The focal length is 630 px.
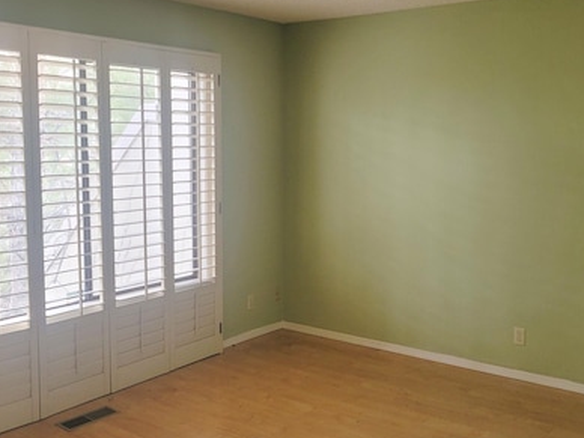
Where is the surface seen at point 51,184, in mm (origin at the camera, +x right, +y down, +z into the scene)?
(-1366, -197, 3626)

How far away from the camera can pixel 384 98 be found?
4802 millimetres

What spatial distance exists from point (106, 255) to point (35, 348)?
0.68 metres

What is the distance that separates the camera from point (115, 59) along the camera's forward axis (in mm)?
3946

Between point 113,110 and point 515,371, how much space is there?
10.4 feet

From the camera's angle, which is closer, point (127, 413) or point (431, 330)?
point (127, 413)

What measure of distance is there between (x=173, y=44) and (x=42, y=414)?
253cm

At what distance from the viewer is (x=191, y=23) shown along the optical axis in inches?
178

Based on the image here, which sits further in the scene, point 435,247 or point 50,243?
point 435,247

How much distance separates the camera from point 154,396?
4045 mm

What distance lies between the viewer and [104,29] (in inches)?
156

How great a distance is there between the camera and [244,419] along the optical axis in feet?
12.1

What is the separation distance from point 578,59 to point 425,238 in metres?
1.58

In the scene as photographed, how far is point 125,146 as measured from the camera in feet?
13.2

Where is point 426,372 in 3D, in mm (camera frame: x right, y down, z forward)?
(950, 1082, 4460)

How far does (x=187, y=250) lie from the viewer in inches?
179

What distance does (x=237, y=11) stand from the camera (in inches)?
187

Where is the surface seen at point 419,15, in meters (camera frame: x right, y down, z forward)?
(0.92, -1.46, 4.56)

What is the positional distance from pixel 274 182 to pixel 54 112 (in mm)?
2158

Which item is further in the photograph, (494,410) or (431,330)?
(431,330)

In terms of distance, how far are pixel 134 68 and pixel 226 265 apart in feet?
5.48
